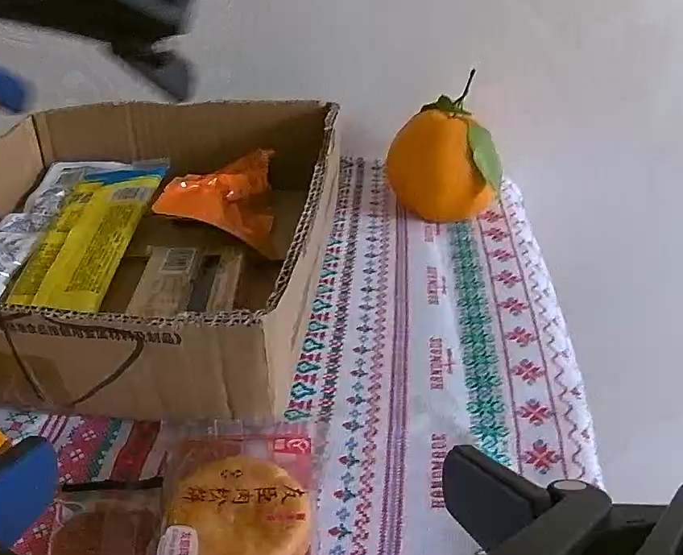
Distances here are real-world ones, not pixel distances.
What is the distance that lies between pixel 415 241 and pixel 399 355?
0.117 metres

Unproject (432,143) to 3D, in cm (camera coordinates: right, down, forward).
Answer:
(6.3, -9.1, 40.2)

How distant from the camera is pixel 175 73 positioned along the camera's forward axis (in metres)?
0.212

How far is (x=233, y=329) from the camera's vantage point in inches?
8.67

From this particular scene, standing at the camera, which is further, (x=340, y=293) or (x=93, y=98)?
(x=93, y=98)

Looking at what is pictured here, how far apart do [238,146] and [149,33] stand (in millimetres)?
271

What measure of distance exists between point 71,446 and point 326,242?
215mm

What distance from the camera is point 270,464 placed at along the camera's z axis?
22.7 centimetres

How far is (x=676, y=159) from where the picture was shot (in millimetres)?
477

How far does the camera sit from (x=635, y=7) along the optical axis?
41.1 centimetres

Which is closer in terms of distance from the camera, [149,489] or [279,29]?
[149,489]

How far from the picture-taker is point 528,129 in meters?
0.479

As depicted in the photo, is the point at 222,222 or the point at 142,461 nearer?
the point at 142,461

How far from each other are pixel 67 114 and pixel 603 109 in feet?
1.447

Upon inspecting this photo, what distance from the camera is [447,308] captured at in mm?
349

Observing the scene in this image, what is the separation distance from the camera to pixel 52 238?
0.351 meters

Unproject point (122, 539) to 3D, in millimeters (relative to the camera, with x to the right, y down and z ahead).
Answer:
(-84, 104, 209)
